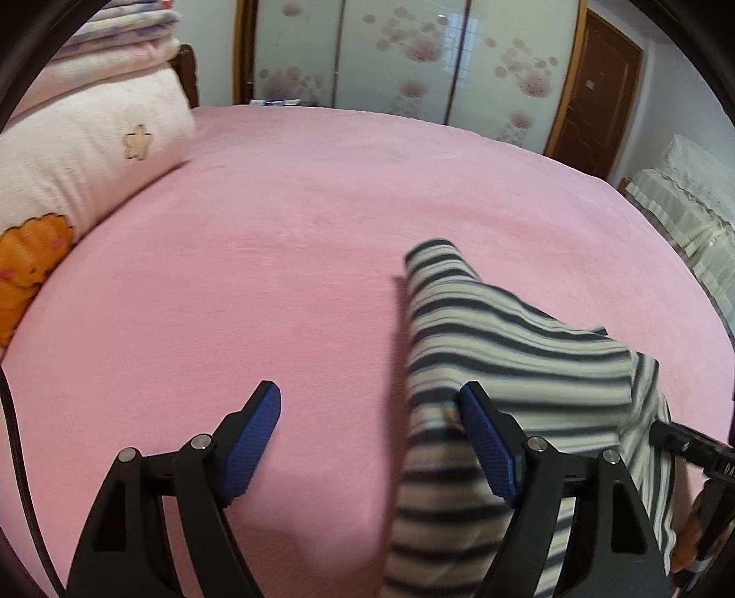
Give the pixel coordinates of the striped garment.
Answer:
(501, 368)

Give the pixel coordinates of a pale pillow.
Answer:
(92, 152)

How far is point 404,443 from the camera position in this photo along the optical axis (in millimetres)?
163

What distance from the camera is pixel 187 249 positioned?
27.3 centimetres

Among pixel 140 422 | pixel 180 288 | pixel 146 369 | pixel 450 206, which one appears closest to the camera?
pixel 140 422

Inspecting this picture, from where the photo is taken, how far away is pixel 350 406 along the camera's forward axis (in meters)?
0.18

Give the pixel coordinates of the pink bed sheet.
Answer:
(276,276)

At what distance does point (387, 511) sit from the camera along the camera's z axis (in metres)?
0.13

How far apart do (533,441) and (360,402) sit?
0.404ft

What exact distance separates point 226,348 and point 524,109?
72.92 inches

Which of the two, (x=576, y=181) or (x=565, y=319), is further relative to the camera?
(x=576, y=181)

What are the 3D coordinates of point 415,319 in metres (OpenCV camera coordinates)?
(0.031, 0.005, 0.179)

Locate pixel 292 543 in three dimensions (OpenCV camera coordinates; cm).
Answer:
(-4.1, 12.8, 11.4)

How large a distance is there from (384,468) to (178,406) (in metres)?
0.15

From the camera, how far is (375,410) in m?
0.18

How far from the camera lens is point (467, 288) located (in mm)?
180

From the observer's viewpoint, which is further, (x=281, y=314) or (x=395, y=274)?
(x=395, y=274)

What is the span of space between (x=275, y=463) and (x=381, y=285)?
175 millimetres

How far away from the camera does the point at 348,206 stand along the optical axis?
360 mm

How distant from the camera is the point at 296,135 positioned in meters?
0.64
